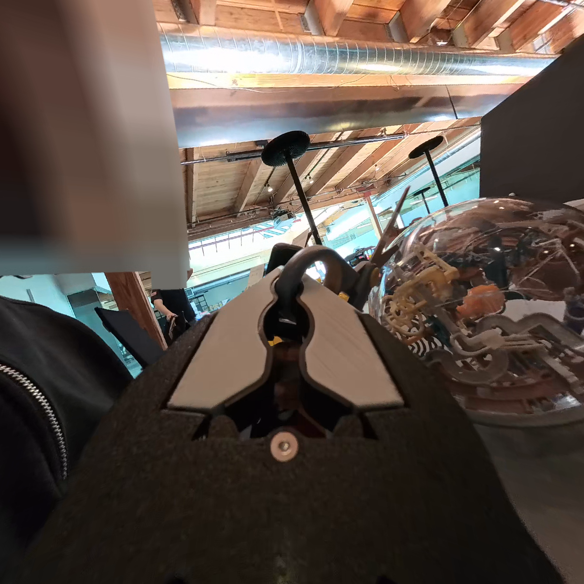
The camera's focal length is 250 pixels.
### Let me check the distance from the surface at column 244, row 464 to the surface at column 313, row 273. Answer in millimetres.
Close to 508 millimetres.

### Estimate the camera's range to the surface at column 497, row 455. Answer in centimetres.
That's 19.3 centimetres.

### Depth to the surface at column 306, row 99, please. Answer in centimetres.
About 280.6 centimetres.

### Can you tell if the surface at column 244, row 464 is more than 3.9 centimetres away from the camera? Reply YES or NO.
YES.

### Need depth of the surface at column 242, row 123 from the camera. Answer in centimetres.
Depth: 257.2 centimetres.

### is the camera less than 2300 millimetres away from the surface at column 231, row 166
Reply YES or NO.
NO.

